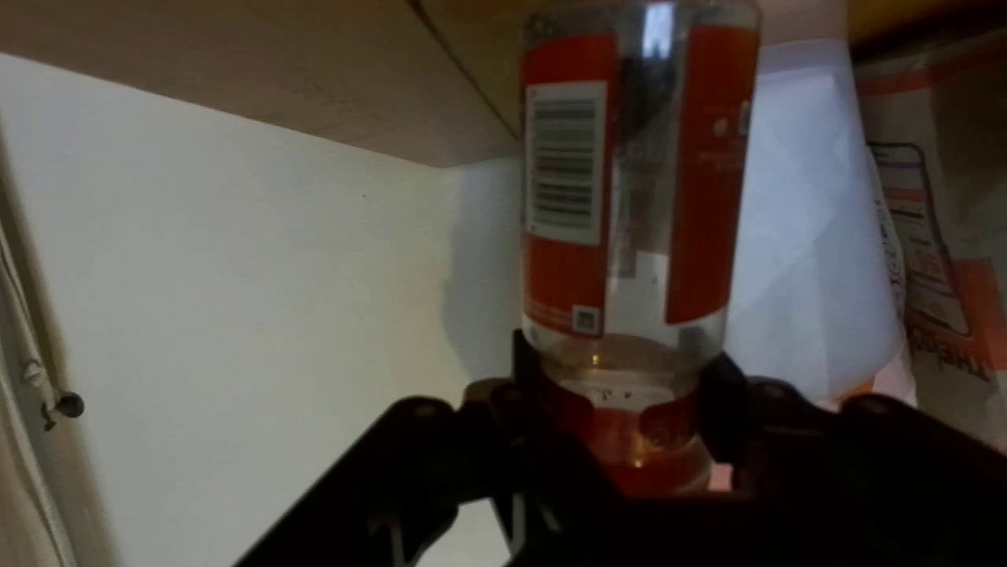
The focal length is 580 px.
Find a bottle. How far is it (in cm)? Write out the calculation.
Pixel: (641, 235)
Opposite edges: (523, 243), (734, 248)
Apparent size = √((734 - 523)² + (248 - 243)²) = 211 px
True size ≈ 5.0 cm
Distance = focal length × true size / apparent size = 580 × 5.0 / 211 = 13.7 cm
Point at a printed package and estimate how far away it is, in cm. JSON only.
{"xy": [935, 235], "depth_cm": 27.8}
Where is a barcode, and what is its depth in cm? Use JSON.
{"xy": [566, 161], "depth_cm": 12.8}
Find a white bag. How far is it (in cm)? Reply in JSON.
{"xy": [810, 235], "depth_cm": 26.0}
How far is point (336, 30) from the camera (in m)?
0.13
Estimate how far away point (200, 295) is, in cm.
52.2
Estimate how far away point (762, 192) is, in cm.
25.6
